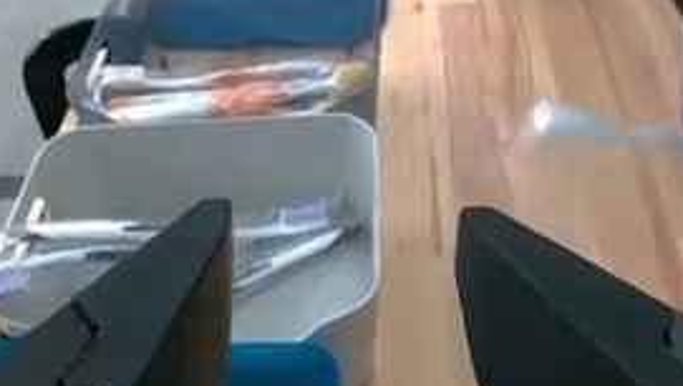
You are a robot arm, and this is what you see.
(1) Can you tell how far the surface at [49, 23] is from the camera (cm)? Just the number.
Solution: 232.8
(2) What's the depth to the surface at [26, 362] (cm)? Just the number.
Solution: 6.5
(3) From the camera, how far is the surface at [197, 107] (cm)? Just the number.
Solution: 52.4
(4) Where along the depth axis is the surface at [192, 374], counting from the camera (cm)? Just the number.
Solution: 7.8
(5) If I'm looking through this camera, how far away is the surface at [573, 177] (cm)? Just the number.
Solution: 53.0
(6) How do the surface at [157, 49] and the surface at [623, 349] compare, which is closer to the camera?
Solution: surface at [623, 349]
